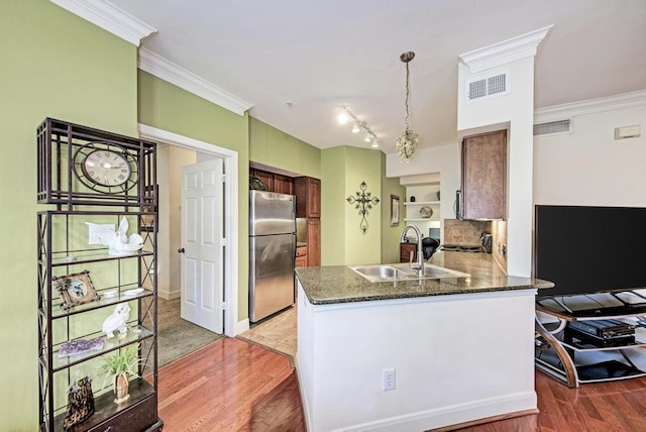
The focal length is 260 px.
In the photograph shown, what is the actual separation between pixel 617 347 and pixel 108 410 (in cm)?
359

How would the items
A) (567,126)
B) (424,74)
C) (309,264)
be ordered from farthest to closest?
1. (309,264)
2. (567,126)
3. (424,74)

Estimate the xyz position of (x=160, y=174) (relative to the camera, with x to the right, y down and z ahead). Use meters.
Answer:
(-2.67, -0.69, 4.34)

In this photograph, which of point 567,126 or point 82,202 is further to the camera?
point 567,126

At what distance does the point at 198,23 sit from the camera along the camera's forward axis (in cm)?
175

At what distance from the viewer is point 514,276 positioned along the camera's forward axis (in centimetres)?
195

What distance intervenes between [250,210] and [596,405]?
3.42m

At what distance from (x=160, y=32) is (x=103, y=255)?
1547 millimetres

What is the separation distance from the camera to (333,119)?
11.2 feet

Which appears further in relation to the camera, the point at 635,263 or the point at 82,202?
the point at 635,263

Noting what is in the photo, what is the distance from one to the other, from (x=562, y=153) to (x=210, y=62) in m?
3.83

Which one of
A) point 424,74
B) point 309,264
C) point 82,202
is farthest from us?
point 309,264

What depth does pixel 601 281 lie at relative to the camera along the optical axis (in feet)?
7.30

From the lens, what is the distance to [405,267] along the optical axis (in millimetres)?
2377

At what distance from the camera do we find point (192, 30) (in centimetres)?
181

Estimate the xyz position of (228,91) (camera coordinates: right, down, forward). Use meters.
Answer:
(-0.96, -1.26, 2.67)

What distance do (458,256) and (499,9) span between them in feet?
7.78

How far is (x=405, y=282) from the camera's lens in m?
1.82

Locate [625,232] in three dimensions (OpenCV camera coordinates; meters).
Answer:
(2.60, 0.14, 2.27)

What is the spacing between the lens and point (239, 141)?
301cm

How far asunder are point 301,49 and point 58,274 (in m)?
2.16

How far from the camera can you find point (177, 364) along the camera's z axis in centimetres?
237

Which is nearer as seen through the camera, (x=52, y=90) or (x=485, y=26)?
(x=52, y=90)
